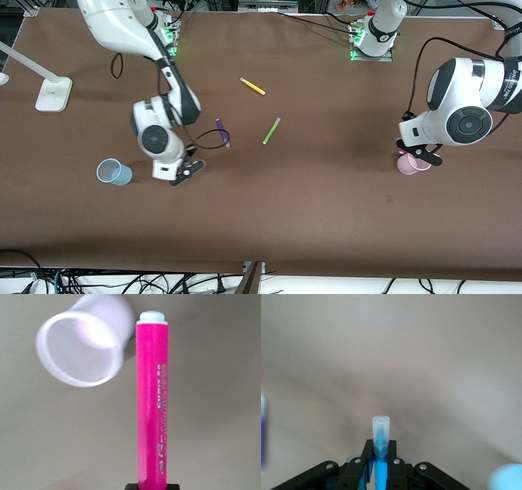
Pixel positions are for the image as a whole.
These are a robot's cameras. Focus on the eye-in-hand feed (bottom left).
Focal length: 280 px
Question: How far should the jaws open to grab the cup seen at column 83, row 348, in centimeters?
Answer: 8.7cm

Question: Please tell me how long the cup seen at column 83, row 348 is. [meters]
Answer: 0.130m

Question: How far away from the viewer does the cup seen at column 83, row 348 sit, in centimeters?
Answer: 37.6cm

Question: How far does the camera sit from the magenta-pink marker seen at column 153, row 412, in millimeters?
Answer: 132mm

